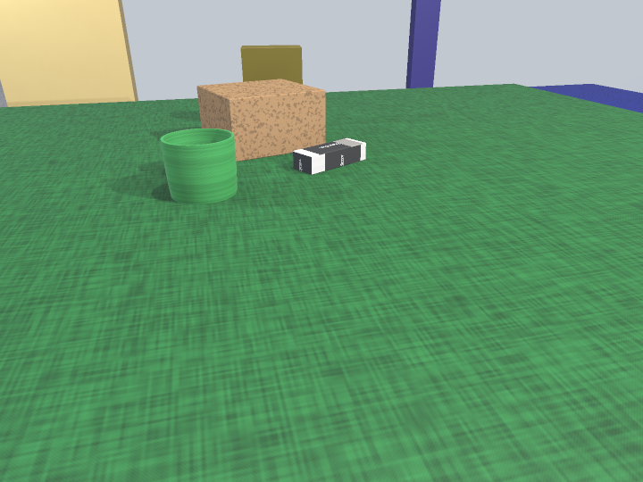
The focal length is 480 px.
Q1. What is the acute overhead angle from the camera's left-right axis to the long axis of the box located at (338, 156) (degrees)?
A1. 42

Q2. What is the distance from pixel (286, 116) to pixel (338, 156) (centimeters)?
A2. 8.5

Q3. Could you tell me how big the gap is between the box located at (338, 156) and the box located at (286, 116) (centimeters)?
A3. 3.9

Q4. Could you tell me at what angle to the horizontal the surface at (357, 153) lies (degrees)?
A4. 90

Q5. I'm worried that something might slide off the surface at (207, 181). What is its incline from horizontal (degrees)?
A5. 88

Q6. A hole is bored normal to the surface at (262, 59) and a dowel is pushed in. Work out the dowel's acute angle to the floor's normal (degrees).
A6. 90

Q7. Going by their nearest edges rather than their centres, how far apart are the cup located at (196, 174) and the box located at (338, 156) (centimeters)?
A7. 7.5

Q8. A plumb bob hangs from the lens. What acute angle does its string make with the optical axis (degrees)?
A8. 64

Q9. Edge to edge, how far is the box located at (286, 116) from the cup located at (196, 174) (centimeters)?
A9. 6.6

